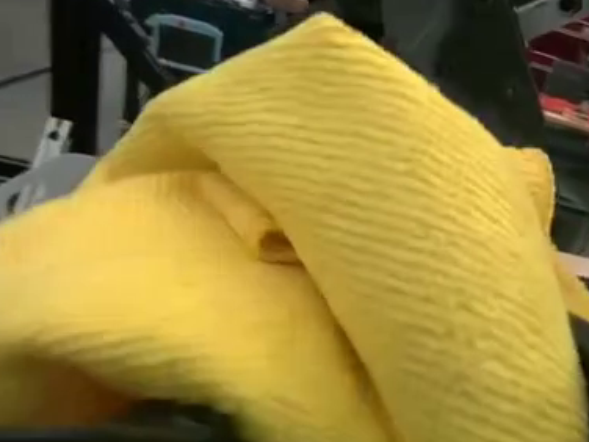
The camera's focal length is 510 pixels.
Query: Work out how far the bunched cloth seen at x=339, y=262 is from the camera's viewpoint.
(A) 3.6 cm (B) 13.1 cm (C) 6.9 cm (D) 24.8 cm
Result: C
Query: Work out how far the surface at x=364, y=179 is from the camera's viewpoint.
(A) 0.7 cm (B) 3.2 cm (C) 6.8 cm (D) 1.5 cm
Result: C
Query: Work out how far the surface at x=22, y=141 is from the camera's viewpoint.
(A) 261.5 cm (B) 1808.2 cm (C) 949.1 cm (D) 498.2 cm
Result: A
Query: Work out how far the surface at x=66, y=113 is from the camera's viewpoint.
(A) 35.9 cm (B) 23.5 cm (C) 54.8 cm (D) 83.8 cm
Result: C
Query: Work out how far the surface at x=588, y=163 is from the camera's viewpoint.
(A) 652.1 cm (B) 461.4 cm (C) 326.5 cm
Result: C
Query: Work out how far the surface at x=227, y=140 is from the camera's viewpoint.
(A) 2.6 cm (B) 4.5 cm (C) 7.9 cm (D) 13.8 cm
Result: C
